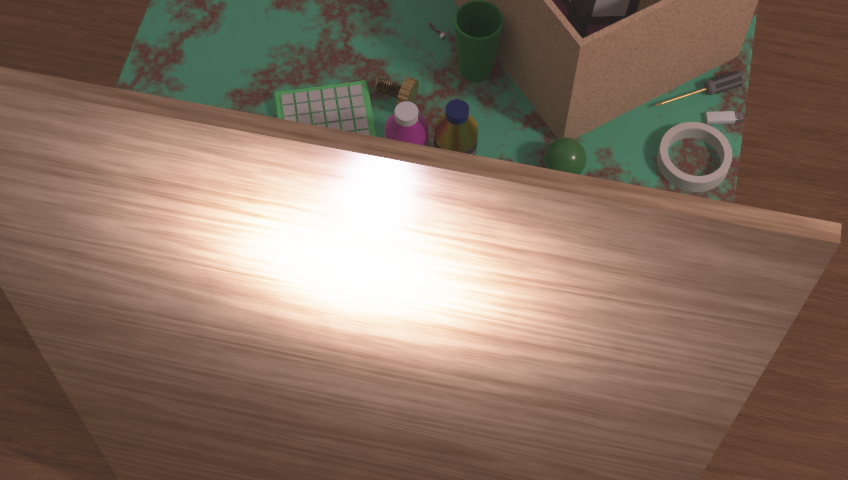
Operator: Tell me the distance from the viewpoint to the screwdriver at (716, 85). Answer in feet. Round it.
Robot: 6
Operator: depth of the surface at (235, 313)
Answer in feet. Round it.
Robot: 5
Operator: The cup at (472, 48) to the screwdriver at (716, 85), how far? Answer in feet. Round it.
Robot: 1
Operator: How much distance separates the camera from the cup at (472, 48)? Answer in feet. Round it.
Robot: 6
